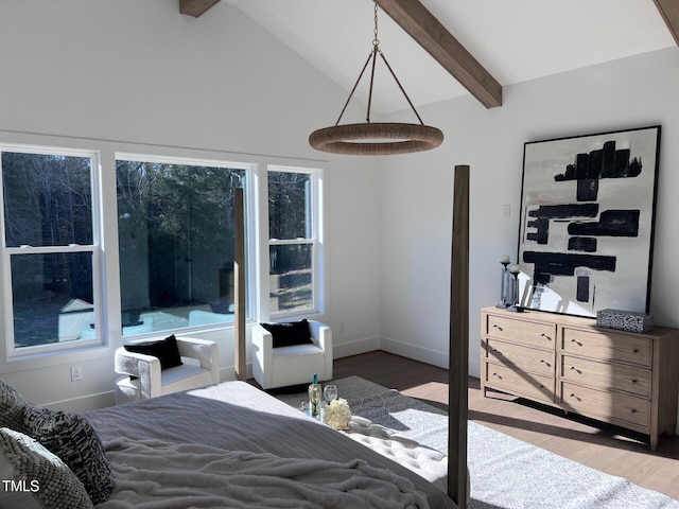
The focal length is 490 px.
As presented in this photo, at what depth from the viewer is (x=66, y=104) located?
3830 mm

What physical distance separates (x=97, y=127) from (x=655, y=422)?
467 centimetres

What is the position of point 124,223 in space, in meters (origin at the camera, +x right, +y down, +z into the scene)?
(-1.87, -0.27, 4.30)

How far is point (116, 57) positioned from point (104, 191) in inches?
43.3

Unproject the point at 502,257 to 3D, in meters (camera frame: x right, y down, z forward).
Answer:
(1.56, 0.03, 4.74)

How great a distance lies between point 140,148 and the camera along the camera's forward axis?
420 centimetres

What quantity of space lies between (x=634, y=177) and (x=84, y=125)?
14.1ft

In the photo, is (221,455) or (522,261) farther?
(522,261)

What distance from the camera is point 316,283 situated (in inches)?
221

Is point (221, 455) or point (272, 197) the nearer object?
point (221, 455)

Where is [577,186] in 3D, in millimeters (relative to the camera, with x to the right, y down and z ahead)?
(1963, -564, 4074)

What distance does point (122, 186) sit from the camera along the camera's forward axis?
429cm

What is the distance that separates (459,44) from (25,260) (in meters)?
3.95

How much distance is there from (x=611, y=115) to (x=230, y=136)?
3.31 metres

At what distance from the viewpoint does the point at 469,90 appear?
180 inches

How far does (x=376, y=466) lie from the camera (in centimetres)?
203

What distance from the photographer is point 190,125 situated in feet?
14.7

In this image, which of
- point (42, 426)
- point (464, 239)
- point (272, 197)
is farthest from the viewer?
point (272, 197)

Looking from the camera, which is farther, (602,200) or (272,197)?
(272,197)

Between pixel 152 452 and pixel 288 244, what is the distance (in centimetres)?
345

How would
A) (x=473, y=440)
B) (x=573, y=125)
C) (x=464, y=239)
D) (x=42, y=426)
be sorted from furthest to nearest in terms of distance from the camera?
1. (x=573, y=125)
2. (x=473, y=440)
3. (x=464, y=239)
4. (x=42, y=426)

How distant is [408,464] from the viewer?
2291 mm

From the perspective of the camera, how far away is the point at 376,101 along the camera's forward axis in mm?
5781
